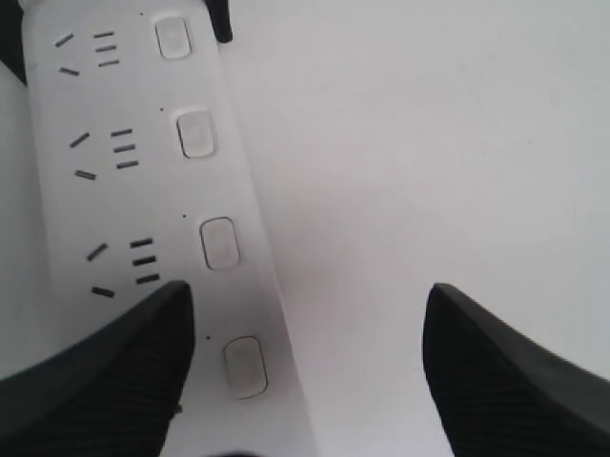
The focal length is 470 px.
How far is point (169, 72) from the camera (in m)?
0.18
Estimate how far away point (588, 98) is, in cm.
21.7
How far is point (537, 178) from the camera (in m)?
0.20
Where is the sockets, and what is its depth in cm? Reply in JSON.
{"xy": [118, 267], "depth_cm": 15.4}
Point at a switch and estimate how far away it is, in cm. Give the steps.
Pixel: (243, 367)
Endpoints: (226, 370), (264, 364)
Size in pixels = √((264 - 226)² + (370 - 364)²) = 38 px
True size ≈ 1.2 cm
Distance from the camera = focal length · true size / size in pixels = 470 · 1.2 / 38 = 14.8 cm
